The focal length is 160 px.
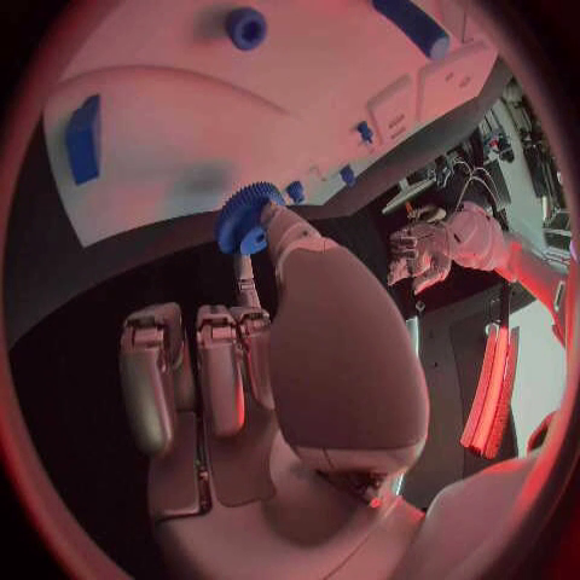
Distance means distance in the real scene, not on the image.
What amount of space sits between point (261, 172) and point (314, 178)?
10.1 cm

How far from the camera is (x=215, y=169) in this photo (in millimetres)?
112

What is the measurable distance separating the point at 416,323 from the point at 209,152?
301.7 cm

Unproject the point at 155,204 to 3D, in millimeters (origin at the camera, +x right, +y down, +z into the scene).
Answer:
(-106, -55, 101)

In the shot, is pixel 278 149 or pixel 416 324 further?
pixel 416 324

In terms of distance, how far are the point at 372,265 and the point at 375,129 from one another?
5.631 feet

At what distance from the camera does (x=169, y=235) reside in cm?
15.7

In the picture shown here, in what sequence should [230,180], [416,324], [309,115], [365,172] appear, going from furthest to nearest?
1. [416,324]
2. [365,172]
3. [230,180]
4. [309,115]

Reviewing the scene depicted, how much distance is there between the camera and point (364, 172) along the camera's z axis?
270mm

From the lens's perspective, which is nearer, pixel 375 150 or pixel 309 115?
pixel 309 115

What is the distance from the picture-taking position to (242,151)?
110 mm

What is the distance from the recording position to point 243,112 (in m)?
0.078

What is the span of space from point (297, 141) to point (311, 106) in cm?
3.6

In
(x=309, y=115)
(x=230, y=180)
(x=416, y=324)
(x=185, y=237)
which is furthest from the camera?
(x=416, y=324)

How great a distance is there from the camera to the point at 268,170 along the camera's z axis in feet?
0.499

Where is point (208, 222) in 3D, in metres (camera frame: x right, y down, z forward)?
(-0.100, -0.069, 0.190)

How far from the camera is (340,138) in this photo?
14.7cm

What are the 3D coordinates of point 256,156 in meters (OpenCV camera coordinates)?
(-0.025, -0.093, 0.124)

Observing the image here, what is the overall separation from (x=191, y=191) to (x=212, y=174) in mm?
22

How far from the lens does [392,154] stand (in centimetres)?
23.4

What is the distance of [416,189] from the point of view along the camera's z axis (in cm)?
104.7

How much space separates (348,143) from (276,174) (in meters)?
0.098

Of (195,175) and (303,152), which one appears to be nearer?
(195,175)
